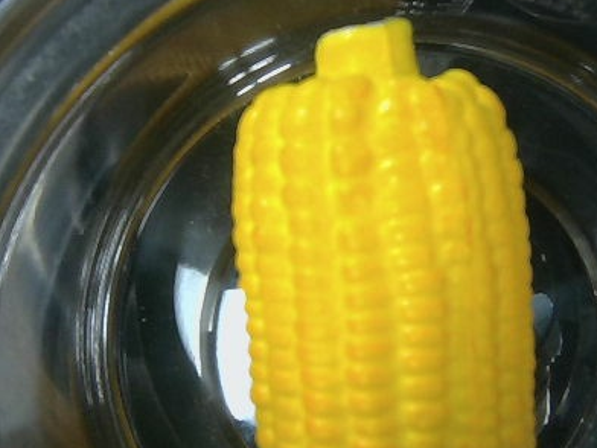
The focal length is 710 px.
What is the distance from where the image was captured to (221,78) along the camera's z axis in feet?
0.65

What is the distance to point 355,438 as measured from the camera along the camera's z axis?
4.86 inches

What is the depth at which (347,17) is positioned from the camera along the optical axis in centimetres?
18.6

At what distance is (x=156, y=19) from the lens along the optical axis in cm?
16.6

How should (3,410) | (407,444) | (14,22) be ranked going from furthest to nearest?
(3,410) > (14,22) > (407,444)

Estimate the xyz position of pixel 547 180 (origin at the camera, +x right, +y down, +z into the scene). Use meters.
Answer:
(0.080, -0.014, 0.224)

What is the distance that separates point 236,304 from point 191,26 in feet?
0.33

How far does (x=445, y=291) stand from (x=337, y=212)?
24 millimetres

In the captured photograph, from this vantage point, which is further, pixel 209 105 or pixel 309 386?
pixel 209 105

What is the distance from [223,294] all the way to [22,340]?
0.07 m

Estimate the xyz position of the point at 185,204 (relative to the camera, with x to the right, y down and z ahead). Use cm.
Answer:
(-3.5, -0.6, 22.2)

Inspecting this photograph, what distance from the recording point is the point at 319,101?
12.9 cm

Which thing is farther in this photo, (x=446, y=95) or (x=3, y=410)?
(x=3, y=410)

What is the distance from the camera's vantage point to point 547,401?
0.745 ft

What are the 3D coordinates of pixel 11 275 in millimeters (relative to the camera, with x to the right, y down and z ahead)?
(-69, 12, 175)

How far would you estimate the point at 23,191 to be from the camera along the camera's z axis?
0.17m

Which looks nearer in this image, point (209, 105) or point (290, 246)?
point (290, 246)

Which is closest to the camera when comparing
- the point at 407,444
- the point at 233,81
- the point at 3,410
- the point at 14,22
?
the point at 407,444

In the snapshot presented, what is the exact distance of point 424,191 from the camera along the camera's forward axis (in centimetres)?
12.4

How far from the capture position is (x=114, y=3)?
159 mm

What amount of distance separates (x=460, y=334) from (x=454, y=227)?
0.02 meters

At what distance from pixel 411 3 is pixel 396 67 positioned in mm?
57

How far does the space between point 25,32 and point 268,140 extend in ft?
0.20
